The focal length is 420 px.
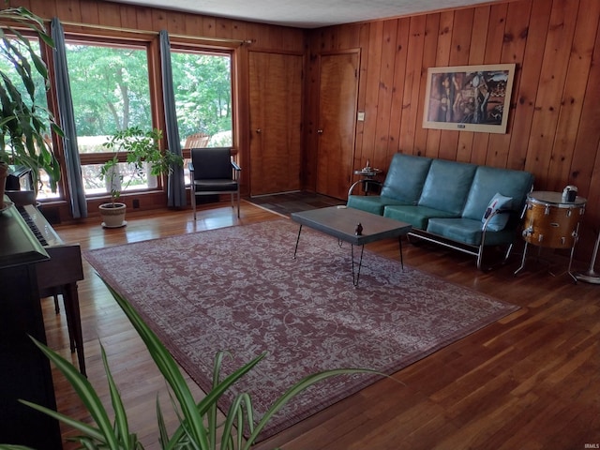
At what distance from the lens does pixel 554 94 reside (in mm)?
3854

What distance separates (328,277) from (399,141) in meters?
2.48

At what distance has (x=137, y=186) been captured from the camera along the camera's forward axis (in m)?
5.47

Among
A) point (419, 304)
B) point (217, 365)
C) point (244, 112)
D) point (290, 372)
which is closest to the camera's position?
point (217, 365)

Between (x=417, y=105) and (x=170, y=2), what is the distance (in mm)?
2994

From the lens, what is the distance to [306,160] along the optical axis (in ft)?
22.3

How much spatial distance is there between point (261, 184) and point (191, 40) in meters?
2.16

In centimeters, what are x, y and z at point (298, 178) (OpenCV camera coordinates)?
(-2, -75, 683)

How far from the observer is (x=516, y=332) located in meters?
2.76

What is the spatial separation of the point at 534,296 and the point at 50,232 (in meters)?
3.32

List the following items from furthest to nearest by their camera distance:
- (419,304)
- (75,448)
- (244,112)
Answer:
(244,112)
(419,304)
(75,448)

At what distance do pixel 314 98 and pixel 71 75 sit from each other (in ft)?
10.7

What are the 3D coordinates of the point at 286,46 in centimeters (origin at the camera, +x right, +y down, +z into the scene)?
(-20, -259, 616)

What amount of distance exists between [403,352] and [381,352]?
13 cm

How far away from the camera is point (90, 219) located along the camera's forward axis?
5020mm

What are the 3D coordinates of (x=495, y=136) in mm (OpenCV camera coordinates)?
(1992, -903, 4328)

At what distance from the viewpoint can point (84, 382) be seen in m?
0.88

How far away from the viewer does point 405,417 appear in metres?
1.99

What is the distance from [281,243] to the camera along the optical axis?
170 inches

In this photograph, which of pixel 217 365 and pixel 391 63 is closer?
pixel 217 365

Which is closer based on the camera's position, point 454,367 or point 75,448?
point 75,448

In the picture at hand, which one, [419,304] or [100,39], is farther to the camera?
[100,39]

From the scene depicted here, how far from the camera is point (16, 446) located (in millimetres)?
856
